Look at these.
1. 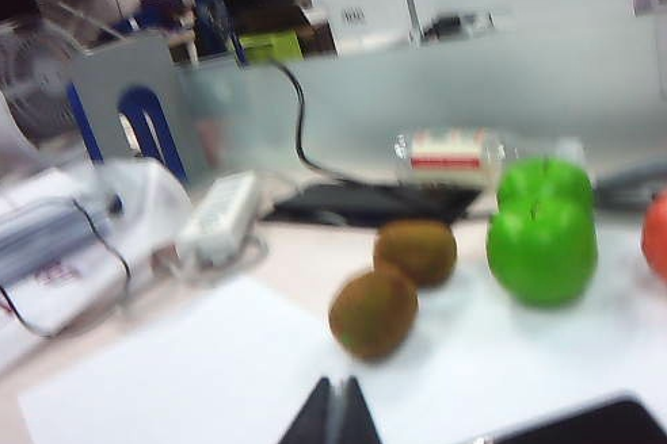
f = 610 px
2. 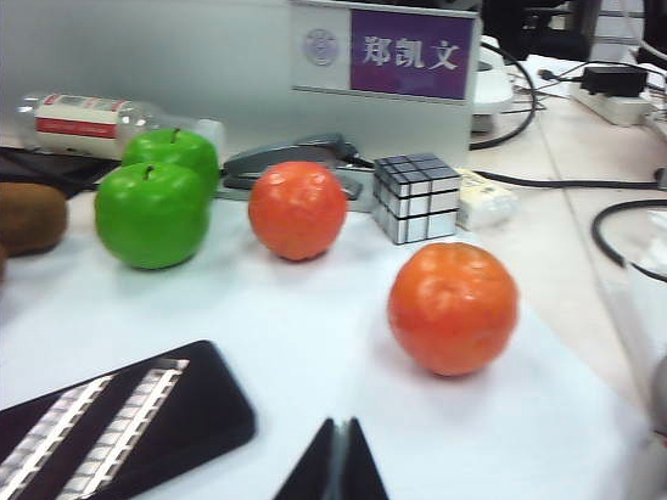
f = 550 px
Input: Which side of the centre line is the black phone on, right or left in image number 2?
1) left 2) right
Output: 1
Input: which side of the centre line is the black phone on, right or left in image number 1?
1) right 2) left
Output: 1
